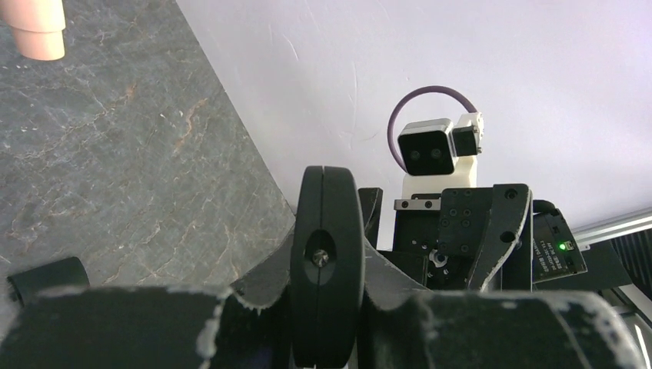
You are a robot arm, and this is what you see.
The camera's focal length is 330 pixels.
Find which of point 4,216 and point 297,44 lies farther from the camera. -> Point 297,44
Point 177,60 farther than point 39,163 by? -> 281 mm
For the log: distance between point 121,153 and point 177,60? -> 269 mm
